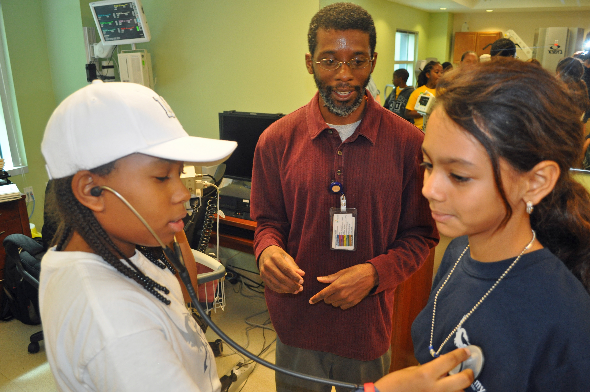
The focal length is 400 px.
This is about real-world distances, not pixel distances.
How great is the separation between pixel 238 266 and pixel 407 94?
1997 mm

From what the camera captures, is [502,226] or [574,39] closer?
[502,226]

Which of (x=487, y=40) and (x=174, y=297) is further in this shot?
(x=487, y=40)

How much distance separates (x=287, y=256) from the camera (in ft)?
3.86

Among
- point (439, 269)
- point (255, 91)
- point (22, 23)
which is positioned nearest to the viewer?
point (439, 269)

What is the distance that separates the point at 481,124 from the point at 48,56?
4.36 meters

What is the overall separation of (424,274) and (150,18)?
3.02 m

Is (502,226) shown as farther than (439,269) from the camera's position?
No

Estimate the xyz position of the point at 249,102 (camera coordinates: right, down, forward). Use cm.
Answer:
(-35, -72, 310)

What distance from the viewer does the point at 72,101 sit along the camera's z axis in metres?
0.67

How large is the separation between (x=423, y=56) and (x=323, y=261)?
1.75m

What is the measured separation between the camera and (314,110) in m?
1.28

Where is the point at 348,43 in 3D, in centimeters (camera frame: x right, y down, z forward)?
(16, -47, 123)

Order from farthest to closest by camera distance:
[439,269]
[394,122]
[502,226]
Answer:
[394,122] → [439,269] → [502,226]

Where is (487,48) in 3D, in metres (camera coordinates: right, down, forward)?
(1.06, -0.81, 2.21)

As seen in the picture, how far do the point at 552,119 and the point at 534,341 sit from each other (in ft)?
1.24

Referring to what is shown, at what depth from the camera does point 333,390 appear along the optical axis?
79.3 inches

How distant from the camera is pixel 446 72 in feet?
2.91

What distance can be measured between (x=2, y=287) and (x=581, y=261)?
10.9 ft

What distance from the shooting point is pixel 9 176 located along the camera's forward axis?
300 centimetres

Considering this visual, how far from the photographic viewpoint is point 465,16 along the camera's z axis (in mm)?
2277

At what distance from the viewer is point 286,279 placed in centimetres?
111

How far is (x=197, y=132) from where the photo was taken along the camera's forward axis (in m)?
3.45
